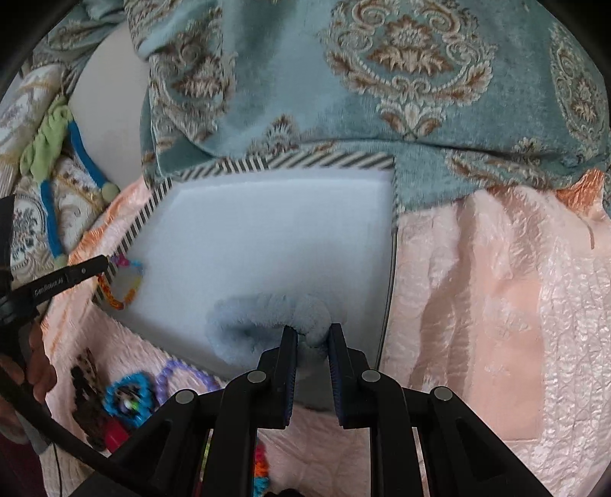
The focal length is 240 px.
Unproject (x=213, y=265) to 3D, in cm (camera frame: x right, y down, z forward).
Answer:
(-9.5, -0.6, 22.4)

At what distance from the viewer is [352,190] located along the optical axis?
23.3 cm

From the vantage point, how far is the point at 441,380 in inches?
4.56

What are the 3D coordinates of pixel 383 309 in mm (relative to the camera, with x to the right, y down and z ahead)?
(54, 27, 160)

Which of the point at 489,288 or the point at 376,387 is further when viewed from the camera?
the point at 489,288

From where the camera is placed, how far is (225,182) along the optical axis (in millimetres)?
291

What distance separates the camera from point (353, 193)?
0.755 feet

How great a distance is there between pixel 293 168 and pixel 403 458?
0.270 metres

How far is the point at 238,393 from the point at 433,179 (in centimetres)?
25.4

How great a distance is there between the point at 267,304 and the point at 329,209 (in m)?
0.137

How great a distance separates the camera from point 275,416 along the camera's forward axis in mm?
64

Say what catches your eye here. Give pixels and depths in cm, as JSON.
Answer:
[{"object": "pink bedspread", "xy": [497, 291], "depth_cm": 14.6}, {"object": "striped tray", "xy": [153, 205], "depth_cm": 28.7}]

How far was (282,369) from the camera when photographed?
0.274ft

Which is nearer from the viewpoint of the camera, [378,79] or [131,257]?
[378,79]

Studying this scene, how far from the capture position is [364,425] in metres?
0.065

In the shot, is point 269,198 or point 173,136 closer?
point 269,198

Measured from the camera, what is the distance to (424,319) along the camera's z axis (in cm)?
15.2

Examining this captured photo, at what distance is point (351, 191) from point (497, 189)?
6.44 inches
